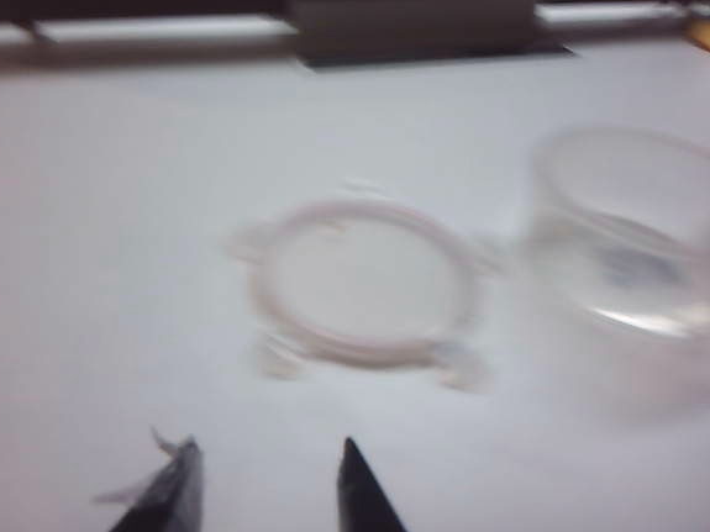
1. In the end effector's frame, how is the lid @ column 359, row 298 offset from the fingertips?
You'd move 29 millimetres right, 137 millimetres down and 242 millimetres forward.
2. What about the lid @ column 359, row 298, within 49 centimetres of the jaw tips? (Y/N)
Y
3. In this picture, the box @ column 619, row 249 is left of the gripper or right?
I'm going with right.
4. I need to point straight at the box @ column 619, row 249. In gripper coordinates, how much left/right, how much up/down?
The sideways and vertical offset from the gripper's axis to the box @ column 619, row 249 is 230 millimetres right and 138 millimetres down.
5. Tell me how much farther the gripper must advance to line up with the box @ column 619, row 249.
309 millimetres from the fingertips.
